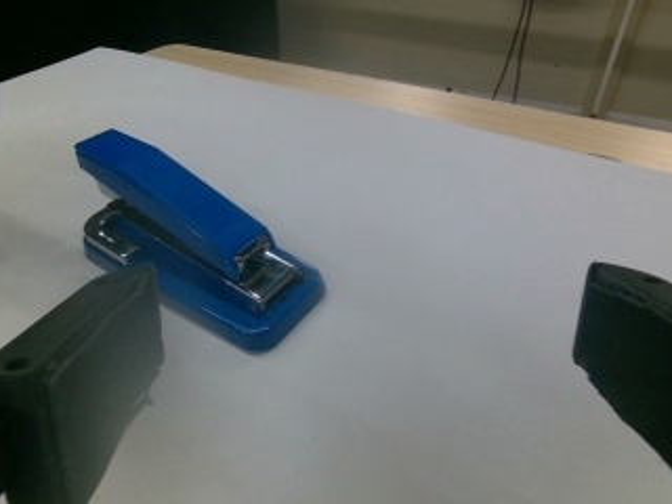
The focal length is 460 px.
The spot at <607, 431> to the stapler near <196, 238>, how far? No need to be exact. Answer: around 17 centimetres
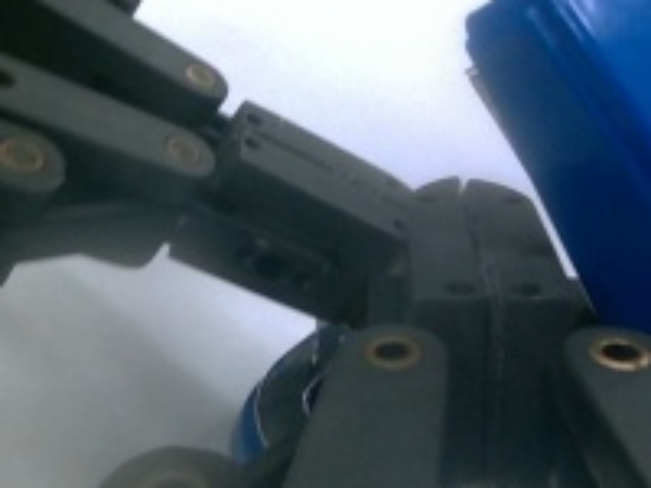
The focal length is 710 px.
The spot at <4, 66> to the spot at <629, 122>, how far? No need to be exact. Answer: around 7 centimetres
